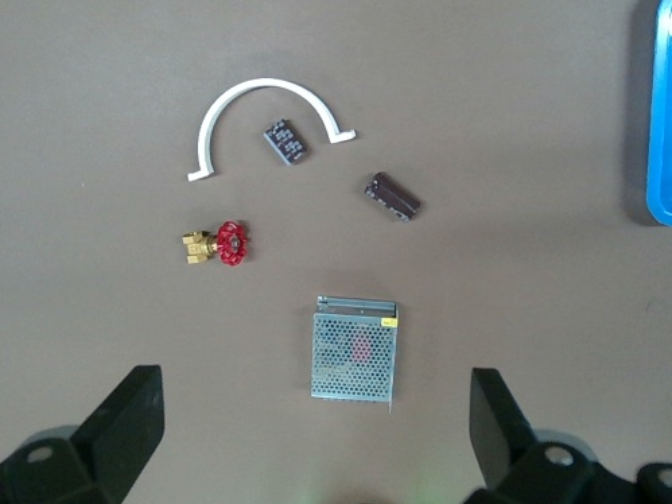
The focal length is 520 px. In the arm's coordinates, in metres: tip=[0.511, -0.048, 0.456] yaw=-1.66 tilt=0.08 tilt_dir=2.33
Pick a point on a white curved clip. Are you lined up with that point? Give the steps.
White curved clip: at (337, 136)
Going straight down, the gripper lands at: (361, 194)
Offset right in the image ≈ -0.025 m
Offset up in the image ≈ 0.069 m
Image right, in the arm's axes = (cos(yaw), sin(yaw)) = (cos(-1.66), sin(-1.66)) = (-0.089, -0.996)
Image up, in the arm's axes = (-sin(yaw), cos(yaw)) = (0.996, -0.089)
Move = offset right × image right + offset up × image up = -0.025 × (-0.089, -0.996) + 0.069 × (0.996, -0.089) = (0.071, 0.019) m
Goal = tip + move = (0.511, -0.048) + (0.071, 0.019) = (0.582, -0.029) m
Length of the move = √(0.071² + 0.019²) = 0.073 m
Lined up (within 0.02 m)? 0.073 ≥ 0.02, so no
